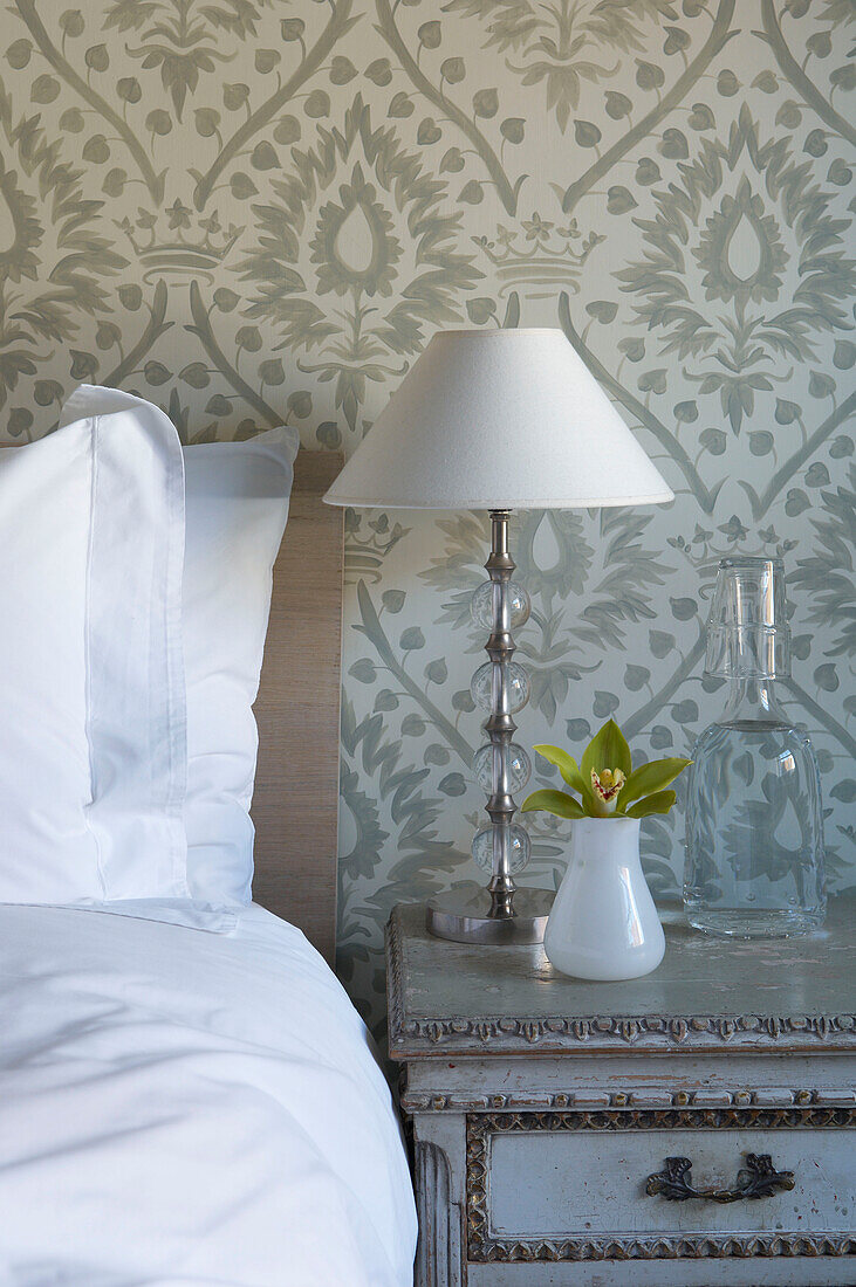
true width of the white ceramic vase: 7 cm.
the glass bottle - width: 10 cm.
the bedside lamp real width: 25 cm.
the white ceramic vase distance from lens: 127 cm.
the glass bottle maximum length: 30 cm.
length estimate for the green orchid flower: 12 cm.
